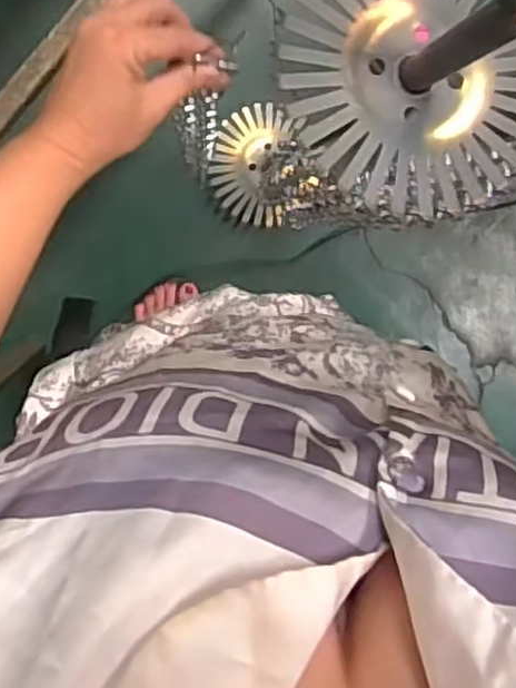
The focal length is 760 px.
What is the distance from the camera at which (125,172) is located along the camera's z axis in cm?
128.2

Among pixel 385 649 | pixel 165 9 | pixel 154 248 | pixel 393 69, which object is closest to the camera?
pixel 385 649

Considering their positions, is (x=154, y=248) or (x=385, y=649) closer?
(x=385, y=649)

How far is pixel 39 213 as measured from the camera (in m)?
0.426

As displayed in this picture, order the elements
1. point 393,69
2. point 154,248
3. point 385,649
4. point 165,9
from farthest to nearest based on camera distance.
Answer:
point 154,248 > point 393,69 > point 165,9 > point 385,649

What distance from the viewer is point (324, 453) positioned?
26.6 centimetres

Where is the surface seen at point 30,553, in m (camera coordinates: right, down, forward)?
(-0.062, 0.056, 0.224)

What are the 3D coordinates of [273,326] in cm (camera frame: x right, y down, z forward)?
(0.8, -1.0, 38.4)

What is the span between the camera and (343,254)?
4.394 ft

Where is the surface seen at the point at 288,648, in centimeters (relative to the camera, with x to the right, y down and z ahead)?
(0.9, 8.5, 23.1)

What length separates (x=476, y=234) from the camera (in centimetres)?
134.9

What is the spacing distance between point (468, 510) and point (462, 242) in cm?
115.8

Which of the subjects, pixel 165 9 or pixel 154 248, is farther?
pixel 154 248

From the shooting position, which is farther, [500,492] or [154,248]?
[154,248]

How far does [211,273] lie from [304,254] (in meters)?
0.167

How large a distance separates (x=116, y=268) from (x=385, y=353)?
1.012m

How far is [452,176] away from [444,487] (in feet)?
1.037

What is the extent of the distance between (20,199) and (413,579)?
11.56 inches

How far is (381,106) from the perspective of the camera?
1.716ft

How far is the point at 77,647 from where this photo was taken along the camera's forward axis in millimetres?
198

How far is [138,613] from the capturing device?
8.23 inches

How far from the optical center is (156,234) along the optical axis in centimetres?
131.7

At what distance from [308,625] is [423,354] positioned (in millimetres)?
184
